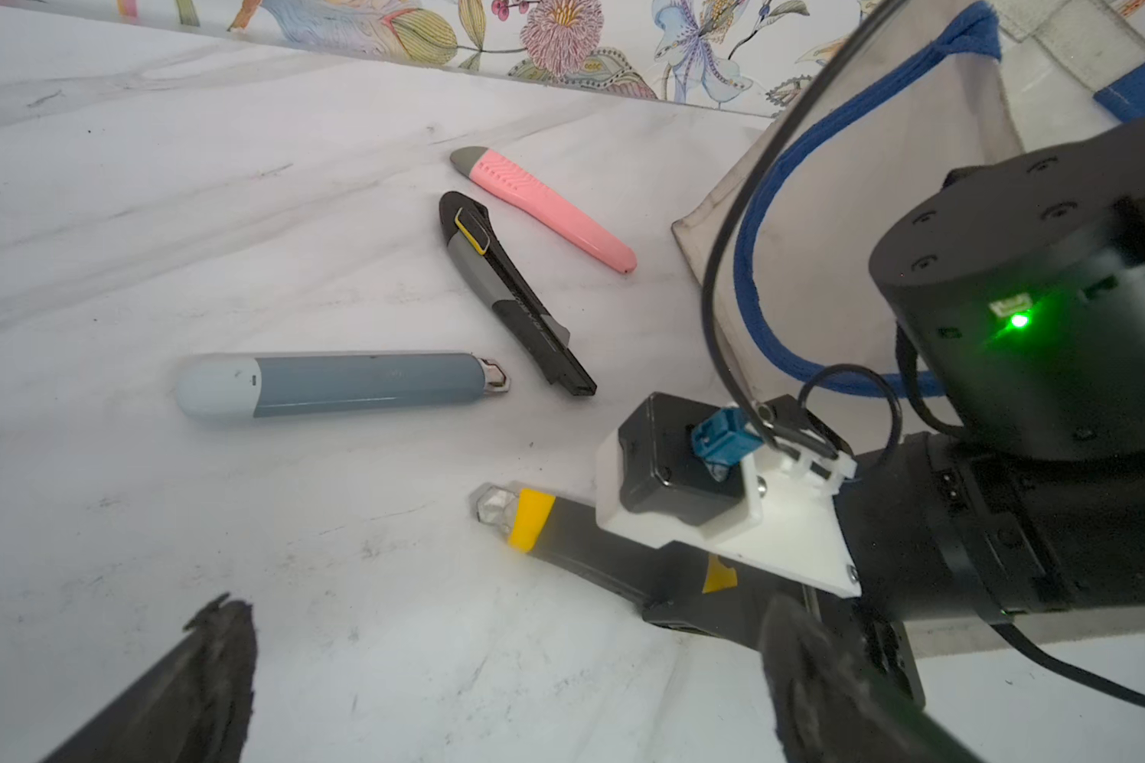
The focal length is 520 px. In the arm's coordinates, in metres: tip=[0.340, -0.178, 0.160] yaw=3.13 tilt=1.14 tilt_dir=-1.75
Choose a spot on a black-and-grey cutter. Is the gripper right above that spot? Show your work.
Black-and-grey cutter: pixel (475, 249)
Going straight down, the gripper lands at: (385, 694)
Offset right in the picture ~ 0.021 m
Offset up in the picture ~ 0.219 m
Picture right, in the arm's axes = (cos(yaw), sin(yaw)) = (cos(3.13), sin(3.13)) = (-1.000, 0.012)
Picture up, in the arm's axes = (-sin(yaw), cos(yaw)) = (-0.012, -1.000)
Move = offset right * picture right + offset up * picture up = 0.021 * (-1.000, 0.012) + 0.219 * (-0.012, -1.000) = (-0.024, -0.219) m
Target = tip + move = (0.340, -0.178) + (-0.024, -0.219) = (0.316, -0.397) m
Distance to move = sqrt((-0.024)**2 + (-0.219)**2) = 0.220 m
Lined up (within 0.02 m)? 0.220 >= 0.02, so no
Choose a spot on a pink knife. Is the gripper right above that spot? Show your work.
Pink knife: pixel (481, 164)
Going straight down, the gripper lands at: (385, 694)
Offset right in the picture ~ 0.023 m
Offset up in the picture ~ 0.307 m
Picture right, in the arm's axes = (cos(yaw), sin(yaw)) = (cos(3.13), sin(3.13)) = (-1.000, 0.012)
Picture up, in the arm's axes = (-sin(yaw), cos(yaw)) = (-0.012, -1.000)
Move = offset right * picture right + offset up * picture up = 0.023 * (-1.000, 0.012) + 0.307 * (-0.012, -1.000) = (-0.027, -0.307) m
Target = tip + move = (0.340, -0.178) + (-0.027, -0.307) = (0.313, -0.485) m
Distance to move = sqrt((-0.027)**2 + (-0.307)**2) = 0.308 m
Lined up (within 0.02 m)? 0.308 >= 0.02, so no
